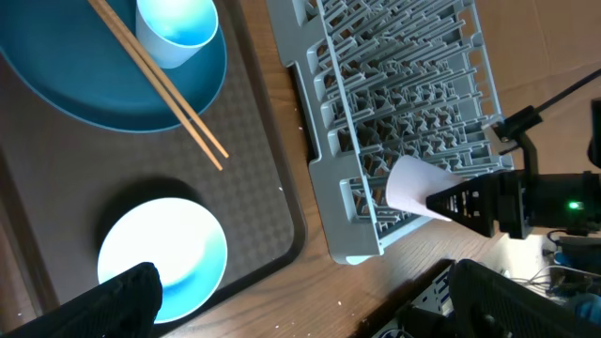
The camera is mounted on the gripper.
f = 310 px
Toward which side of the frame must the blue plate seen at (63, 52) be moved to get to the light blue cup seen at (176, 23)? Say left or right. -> right
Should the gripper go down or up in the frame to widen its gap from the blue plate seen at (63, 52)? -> down
